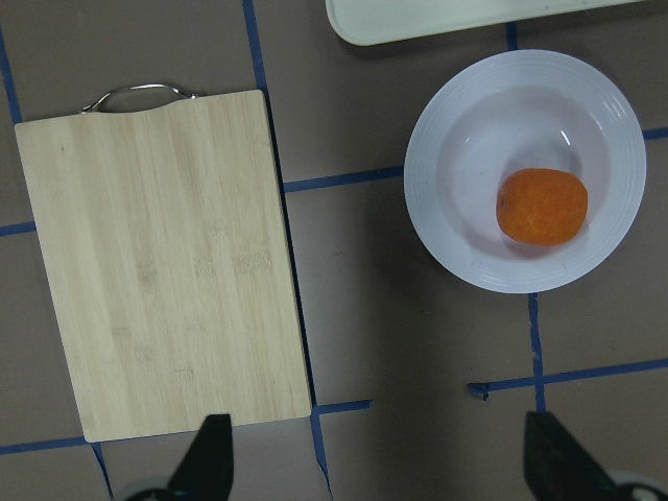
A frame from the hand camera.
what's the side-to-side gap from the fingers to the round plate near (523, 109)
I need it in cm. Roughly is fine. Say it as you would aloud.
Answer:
Sixteen centimetres to the right.
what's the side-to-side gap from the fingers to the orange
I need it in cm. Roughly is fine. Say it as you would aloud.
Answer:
Sixteen centimetres to the right.
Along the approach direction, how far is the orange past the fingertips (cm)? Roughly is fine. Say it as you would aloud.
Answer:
Twenty-seven centimetres.
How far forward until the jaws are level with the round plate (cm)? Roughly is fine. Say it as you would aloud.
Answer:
Thirty-one centimetres.
